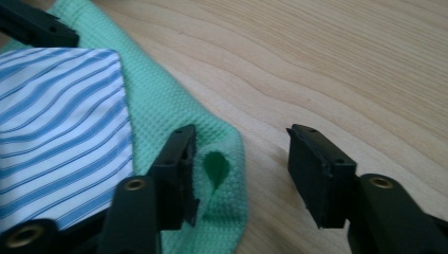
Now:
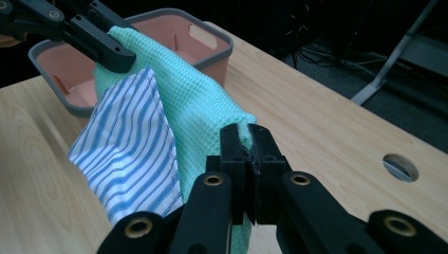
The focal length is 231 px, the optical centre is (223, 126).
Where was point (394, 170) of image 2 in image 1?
out of view
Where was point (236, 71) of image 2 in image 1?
out of view
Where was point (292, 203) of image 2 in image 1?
on the gripper
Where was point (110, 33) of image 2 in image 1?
moved
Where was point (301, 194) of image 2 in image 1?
on the gripper
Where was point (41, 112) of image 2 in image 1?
out of view
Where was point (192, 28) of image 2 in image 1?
out of view
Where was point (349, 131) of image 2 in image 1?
out of view
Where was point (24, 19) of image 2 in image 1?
moved
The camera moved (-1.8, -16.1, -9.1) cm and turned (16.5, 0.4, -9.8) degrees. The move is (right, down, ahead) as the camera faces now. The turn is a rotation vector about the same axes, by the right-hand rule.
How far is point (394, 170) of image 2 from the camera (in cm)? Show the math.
Same point in image 1: out of view, so can't triangulate
Depth by eye ≈ 34.8 cm
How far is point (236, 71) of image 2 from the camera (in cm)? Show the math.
Same point in image 1: out of view, so can't triangulate
Depth by eye ≈ 48.2 cm
